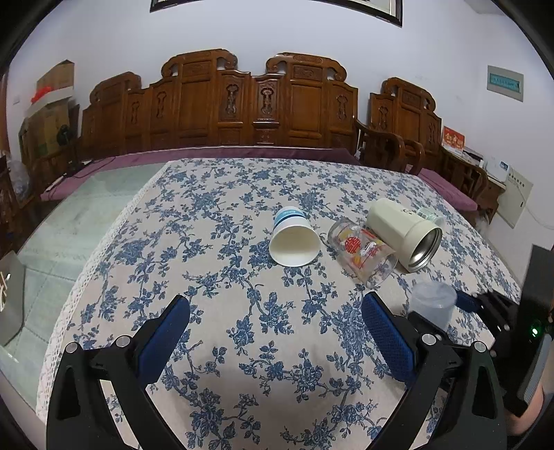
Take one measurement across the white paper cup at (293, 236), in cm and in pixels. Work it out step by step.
Real size ≈ 6.9 cm
Endpoints: (272, 232), (320, 243)
Size in pixels = √((320 − 272)² + (243 − 232)²) = 49 px
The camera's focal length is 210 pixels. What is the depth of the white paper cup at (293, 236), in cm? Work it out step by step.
Distance from the camera = focal length × real size / size in pixels = 210 × 6.9 / 49 = 29.6 cm
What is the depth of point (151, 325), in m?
0.075
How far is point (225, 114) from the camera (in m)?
1.158
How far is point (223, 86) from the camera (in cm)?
107.7
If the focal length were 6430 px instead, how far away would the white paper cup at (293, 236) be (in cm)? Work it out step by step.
Distance from the camera = focal length × real size / size in pixels = 6430 × 6.9 / 49 = 905.4 cm
